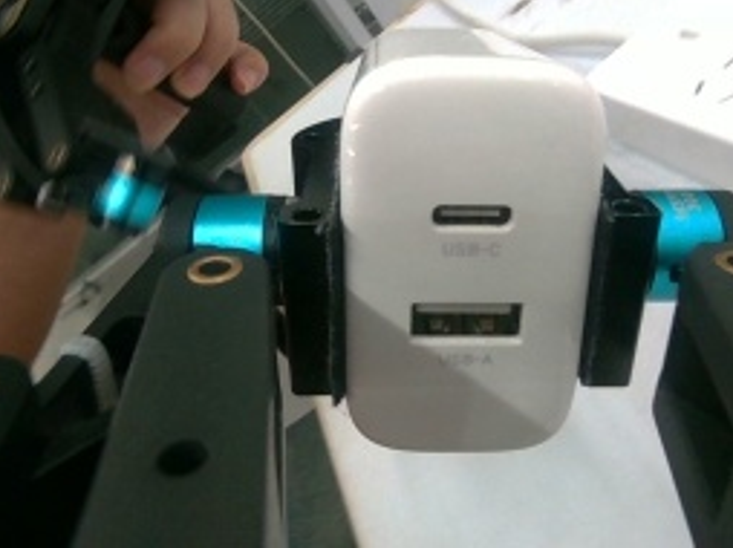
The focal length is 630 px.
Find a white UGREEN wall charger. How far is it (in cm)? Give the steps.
Position in the image: (471, 165)
Opposite edges: (344, 239), (593, 239)
Size in pixels = 593 - 344 = 249 px
True size ≈ 3.1 cm
Distance from the camera = focal length × true size / size in pixels = 630 × 3.1 / 249 = 7.8 cm
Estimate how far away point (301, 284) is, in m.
0.078
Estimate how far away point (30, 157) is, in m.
0.176
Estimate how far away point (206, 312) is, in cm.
6.3
